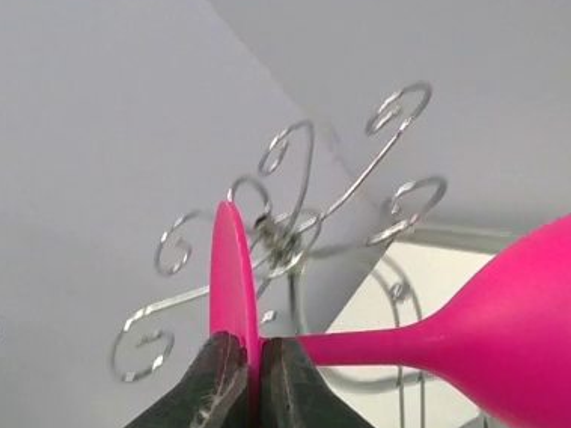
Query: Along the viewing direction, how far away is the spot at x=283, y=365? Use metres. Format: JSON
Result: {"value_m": 0.113}
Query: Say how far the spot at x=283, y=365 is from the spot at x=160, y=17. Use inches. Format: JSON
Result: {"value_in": 28.2}
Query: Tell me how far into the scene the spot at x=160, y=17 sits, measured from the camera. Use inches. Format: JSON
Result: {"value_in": 30.2}
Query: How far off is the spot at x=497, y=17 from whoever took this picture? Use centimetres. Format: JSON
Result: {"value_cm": 55.1}
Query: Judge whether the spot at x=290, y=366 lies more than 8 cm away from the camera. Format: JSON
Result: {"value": true}
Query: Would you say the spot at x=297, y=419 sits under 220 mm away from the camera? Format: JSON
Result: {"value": true}
